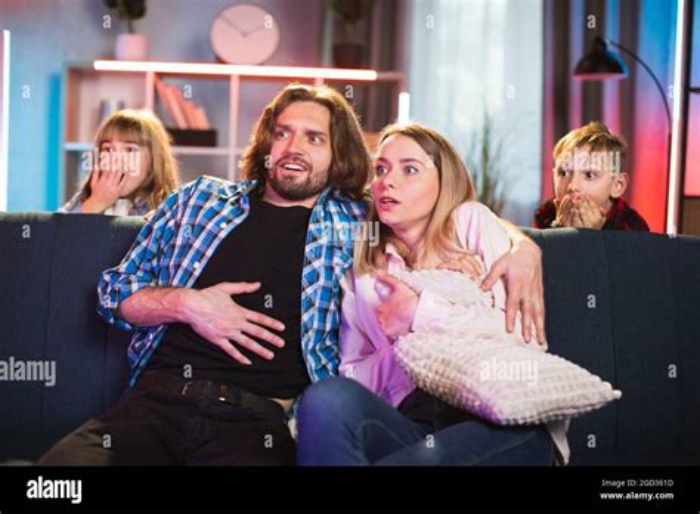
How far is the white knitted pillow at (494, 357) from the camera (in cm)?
146.6
